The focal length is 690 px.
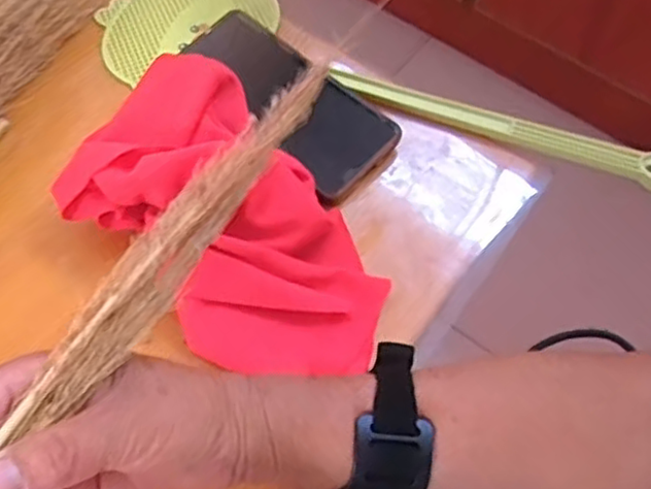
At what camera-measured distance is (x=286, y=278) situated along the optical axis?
0.419 meters

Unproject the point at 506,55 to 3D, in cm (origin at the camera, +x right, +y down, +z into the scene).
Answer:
(28.0, -29.3, 107.4)

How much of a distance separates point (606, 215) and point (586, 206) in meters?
0.031

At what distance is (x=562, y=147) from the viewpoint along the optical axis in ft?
1.600

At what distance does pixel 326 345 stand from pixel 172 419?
0.476 ft

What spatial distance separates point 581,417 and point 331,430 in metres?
0.115

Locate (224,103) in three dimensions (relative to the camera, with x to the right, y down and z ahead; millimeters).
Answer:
(-67, -93, 460)

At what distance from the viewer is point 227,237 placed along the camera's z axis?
0.410 meters

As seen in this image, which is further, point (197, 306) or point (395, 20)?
point (395, 20)

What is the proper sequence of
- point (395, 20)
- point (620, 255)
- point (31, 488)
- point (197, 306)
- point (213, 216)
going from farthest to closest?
1. point (395, 20)
2. point (620, 255)
3. point (197, 306)
4. point (213, 216)
5. point (31, 488)

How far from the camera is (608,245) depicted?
3.388ft

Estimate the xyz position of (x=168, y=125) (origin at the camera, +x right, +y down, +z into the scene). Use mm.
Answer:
(-98, -74, 432)

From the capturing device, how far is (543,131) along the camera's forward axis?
0.492 metres

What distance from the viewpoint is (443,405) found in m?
0.319

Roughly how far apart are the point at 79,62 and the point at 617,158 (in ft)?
1.304

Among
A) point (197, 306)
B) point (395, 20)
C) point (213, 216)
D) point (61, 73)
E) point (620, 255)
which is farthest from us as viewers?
point (395, 20)

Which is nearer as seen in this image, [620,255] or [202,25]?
[202,25]

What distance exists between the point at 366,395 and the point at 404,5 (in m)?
0.948

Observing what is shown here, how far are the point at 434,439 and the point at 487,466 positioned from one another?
0.087 feet

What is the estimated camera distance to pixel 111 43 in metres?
0.529

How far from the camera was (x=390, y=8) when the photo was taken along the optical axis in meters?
1.169

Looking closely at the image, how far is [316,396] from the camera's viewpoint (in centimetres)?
31.7

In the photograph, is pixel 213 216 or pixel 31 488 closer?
pixel 31 488
